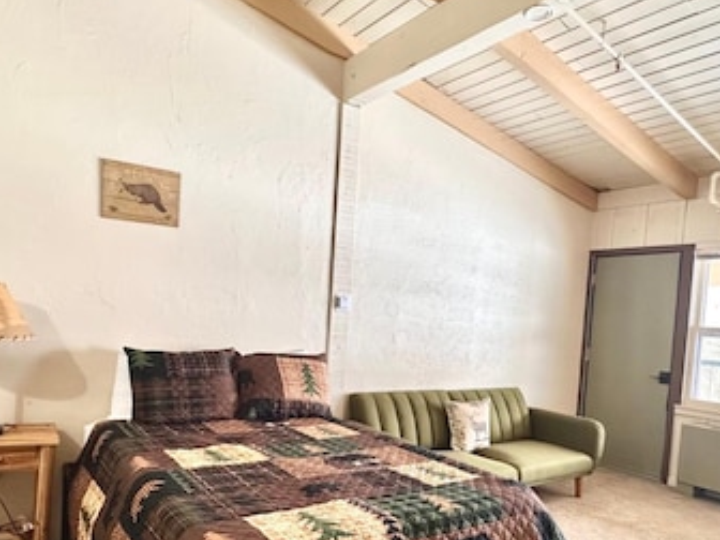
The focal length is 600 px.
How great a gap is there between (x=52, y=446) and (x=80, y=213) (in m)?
1.22

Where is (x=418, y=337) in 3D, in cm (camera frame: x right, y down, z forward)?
(44, 53, 443)

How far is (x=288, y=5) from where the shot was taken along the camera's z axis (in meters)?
3.84

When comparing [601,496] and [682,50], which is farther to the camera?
[601,496]

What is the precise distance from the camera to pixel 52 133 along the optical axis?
3.09m

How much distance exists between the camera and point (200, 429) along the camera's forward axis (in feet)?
9.13

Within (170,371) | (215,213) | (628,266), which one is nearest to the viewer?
(170,371)

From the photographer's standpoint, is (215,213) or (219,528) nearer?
(219,528)

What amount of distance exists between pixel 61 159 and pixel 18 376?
1.11 m

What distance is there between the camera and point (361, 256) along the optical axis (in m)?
4.16

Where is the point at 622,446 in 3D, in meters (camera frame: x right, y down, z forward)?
(2.30, 1.57, 5.08)

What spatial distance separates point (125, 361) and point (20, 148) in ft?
3.77

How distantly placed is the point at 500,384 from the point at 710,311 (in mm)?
1724

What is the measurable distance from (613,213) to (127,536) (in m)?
4.89

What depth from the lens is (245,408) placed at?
10.3 ft

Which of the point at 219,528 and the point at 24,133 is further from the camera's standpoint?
the point at 24,133

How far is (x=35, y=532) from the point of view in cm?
251

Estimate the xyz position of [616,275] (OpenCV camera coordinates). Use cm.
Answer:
(228, 8, 537)

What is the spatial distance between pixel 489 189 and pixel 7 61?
3314 millimetres

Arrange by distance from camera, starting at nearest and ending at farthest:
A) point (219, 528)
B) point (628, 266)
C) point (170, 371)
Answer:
point (219, 528)
point (170, 371)
point (628, 266)

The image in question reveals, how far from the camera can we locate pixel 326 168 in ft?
13.2

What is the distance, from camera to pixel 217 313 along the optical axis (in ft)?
11.6

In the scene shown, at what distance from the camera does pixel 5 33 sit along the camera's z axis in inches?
119
